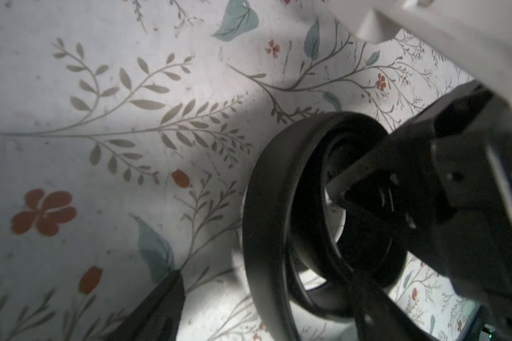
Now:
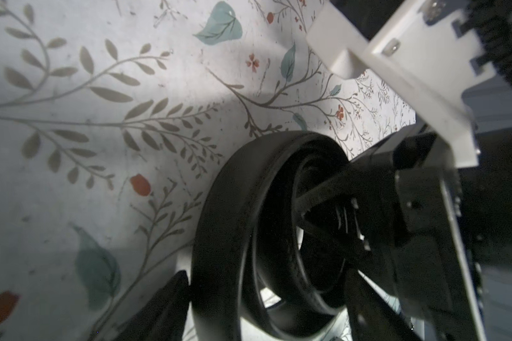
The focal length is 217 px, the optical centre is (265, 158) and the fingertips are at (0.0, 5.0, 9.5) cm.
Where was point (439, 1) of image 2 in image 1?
out of view
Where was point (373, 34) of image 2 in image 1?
out of view
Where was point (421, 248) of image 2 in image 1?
[468, 225]
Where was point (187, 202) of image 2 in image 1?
[223, 191]
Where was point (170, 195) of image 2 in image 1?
[207, 185]
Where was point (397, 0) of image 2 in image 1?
out of view
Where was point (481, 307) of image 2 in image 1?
out of view
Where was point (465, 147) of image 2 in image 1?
out of view
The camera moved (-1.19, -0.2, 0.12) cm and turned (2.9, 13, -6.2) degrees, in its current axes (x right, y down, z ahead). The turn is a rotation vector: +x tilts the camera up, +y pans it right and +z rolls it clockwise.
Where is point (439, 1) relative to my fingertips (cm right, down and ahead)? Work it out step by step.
Same point in image 1: out of view, so can't triangulate
Depth ≈ 8.6 cm
Right of the camera ≈ 6.9 cm
Down from the camera ≈ -5.8 cm
From the fingertips = (right, down, depth) - fingertips = (6.9, -5.8, 8.6) - (0.0, 5.0, 9.5) = (6.9, -10.8, -0.9) cm
Between the fingers? no
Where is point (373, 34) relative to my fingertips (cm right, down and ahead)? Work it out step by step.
Same point in image 1: out of view, so can't triangulate
Depth ≈ 9.3 cm
Right of the camera ≈ 4.6 cm
Down from the camera ≈ -5.0 cm
From the fingertips = (right, down, depth) - fingertips = (4.6, -5.0, 9.3) - (0.0, 5.0, 9.5) = (4.6, -10.0, -0.2) cm
Between the fingers? no
